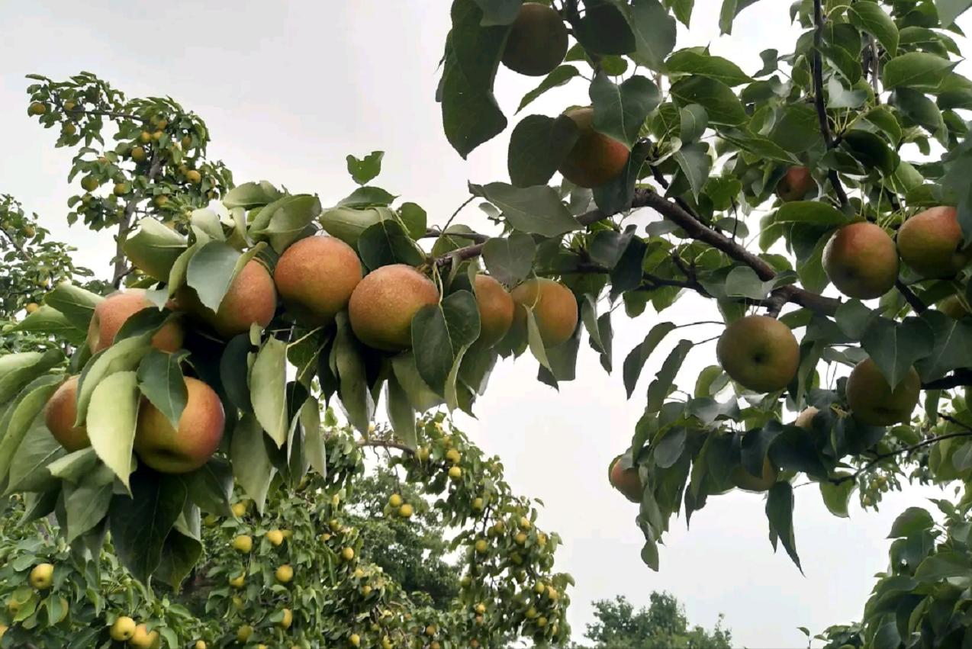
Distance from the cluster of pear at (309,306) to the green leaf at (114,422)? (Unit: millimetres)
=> I'd say 191 millimetres.
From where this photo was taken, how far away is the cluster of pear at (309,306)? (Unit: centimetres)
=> I'd estimate 84 centimetres.
